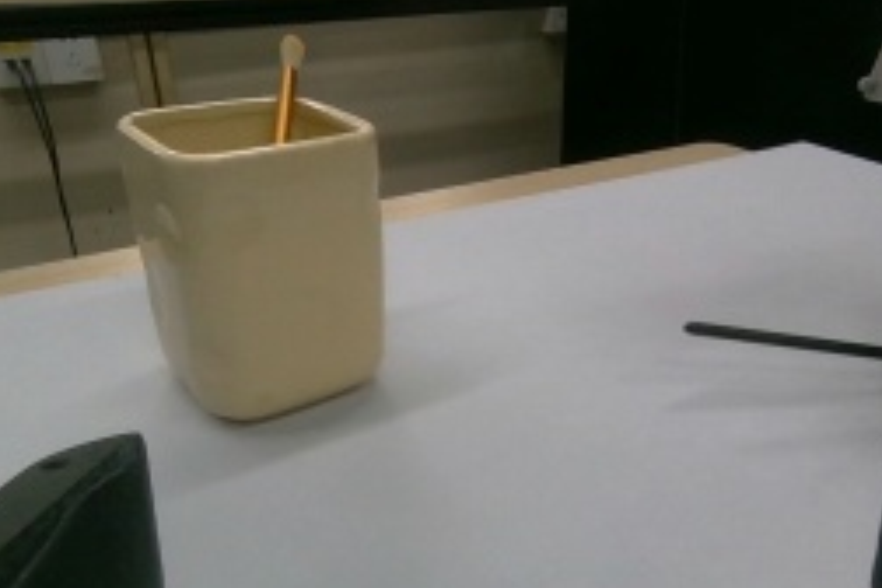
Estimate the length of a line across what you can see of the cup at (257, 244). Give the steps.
Real span ≈ 13.4 cm
Edge pixels: (244, 103), (273, 413)
Span in pixels = √((273 - 244)² + (413 - 103)²) = 311 px
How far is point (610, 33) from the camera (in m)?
1.404
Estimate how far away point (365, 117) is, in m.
1.645
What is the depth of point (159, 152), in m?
0.254
